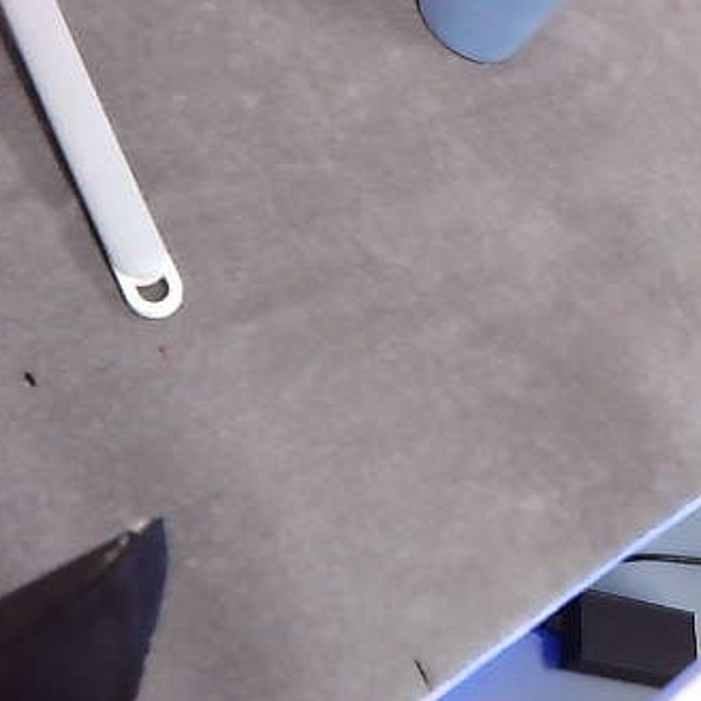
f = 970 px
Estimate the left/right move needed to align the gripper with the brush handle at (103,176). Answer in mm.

Left: 138mm

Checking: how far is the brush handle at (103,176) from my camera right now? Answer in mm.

342mm

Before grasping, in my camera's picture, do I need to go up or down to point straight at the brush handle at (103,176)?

Up

